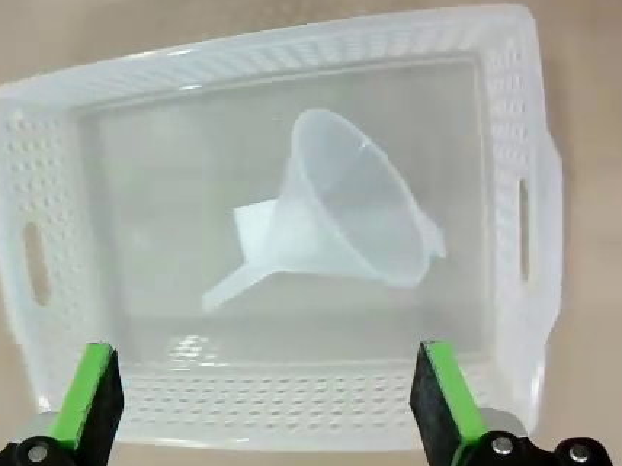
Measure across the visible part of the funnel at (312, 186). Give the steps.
Actual span ≈ 9.7 cm
Edge pixels: (303, 113), (323, 273)
Apparent span = √((323 - 303)² + (273 - 113)²) = 161 px
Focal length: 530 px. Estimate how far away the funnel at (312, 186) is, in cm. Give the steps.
Distance from the camera = focal length · actual span / apparent span = 530 · 9.7 / 161 = 31.9 cm
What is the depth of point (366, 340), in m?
0.318
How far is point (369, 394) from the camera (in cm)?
29.3
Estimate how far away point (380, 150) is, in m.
0.297
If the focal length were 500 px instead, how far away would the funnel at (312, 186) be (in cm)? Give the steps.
Distance from the camera = focal length · actual span / apparent span = 500 · 9.7 / 161 = 30.1 cm
